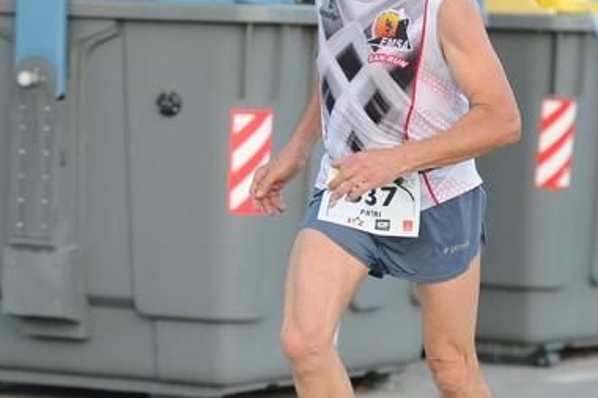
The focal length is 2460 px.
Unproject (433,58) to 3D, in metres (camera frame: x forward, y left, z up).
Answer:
(5.93, -0.32, 0.34)

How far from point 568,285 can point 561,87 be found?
35.1 inches

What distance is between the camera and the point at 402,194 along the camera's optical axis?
5954 millimetres

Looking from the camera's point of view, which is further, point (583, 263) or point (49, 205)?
point (583, 263)

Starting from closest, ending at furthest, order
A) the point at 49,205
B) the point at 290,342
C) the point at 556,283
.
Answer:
the point at 290,342 < the point at 49,205 < the point at 556,283

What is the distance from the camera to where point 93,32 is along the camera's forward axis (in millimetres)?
8921

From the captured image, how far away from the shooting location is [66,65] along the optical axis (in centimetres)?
895

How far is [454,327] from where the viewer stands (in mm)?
6033

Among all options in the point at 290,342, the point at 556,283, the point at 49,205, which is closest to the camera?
the point at 290,342

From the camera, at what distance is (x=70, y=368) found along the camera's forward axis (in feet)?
29.9

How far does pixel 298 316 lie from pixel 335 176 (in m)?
0.35

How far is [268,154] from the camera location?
8.91 meters

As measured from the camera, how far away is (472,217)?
20.0ft

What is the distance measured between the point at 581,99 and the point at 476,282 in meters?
4.67

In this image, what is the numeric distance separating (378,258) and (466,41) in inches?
23.0

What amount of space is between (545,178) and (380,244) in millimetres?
4634

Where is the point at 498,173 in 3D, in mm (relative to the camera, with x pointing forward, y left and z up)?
(10625, -861, 109)

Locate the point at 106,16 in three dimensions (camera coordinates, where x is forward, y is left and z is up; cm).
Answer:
(885, 69, 65)

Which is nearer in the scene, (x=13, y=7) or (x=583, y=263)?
(x=13, y=7)

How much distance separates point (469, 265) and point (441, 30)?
0.60 metres

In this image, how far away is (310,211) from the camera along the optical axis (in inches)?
238

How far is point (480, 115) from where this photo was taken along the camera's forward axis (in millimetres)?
5823
